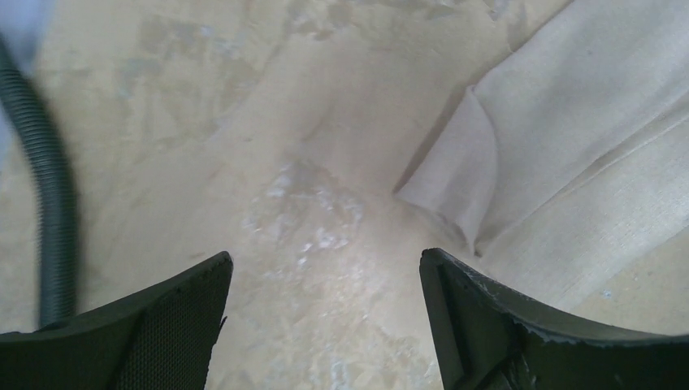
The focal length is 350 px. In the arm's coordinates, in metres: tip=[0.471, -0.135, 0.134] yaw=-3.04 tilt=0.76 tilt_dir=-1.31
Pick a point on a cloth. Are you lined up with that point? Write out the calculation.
Cloth: at (551, 172)
Going straight down, the gripper lands at: (362, 218)
Offset right in the picture ≈ 0.133 m
Offset up in the picture ≈ 0.036 m
Picture right, in the arm's axes = (cos(yaw), sin(yaw)) = (cos(-3.04), sin(-3.04)) = (-0.995, -0.101)
Picture up, in the arm's axes = (-sin(yaw), cos(yaw)) = (0.101, -0.995)
Move = offset right * picture right + offset up * picture up = 0.133 * (-0.995, -0.101) + 0.036 * (0.101, -0.995) = (-0.129, -0.049) m
New position = tip + move = (0.471, -0.135) + (-0.129, -0.049) = (0.342, -0.184) m
Length of the move = sqrt((-0.129)^2 + (-0.049)^2) = 0.138 m
Lined up (within 0.02 m)? 0.138 >= 0.02, so no
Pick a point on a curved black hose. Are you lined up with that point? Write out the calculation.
Curved black hose: at (22, 105)
Going straight down, the gripper lands at: (362, 218)
Offset right in the picture ≈ -0.258 m
Offset up in the picture ≈ 0.086 m
Picture right, in the arm's axes = (cos(yaw), sin(yaw)) = (cos(-3.04), sin(-3.04)) = (-0.995, -0.101)
Picture up, in the arm's axes = (-sin(yaw), cos(yaw)) = (0.101, -0.995)
Move = offset right * picture right + offset up * picture up = -0.258 * (-0.995, -0.101) + 0.086 * (0.101, -0.995) = (0.265, -0.060) m
New position = tip + move = (0.471, -0.135) + (0.265, -0.060) = (0.736, -0.195) m
Length of the move = sqrt(0.265^2 + (-0.060)^2) = 0.272 m
Lined up (within 0.02 m)? 0.272 >= 0.02, so no
